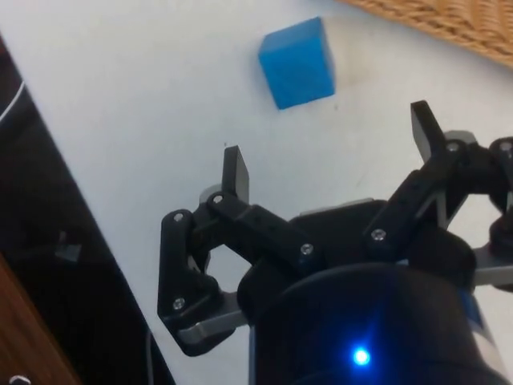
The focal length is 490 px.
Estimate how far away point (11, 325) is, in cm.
74.2
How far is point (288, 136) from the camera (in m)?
0.46
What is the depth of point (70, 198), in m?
1.65
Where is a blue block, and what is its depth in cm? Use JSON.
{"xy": [296, 63], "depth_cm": 37.1}
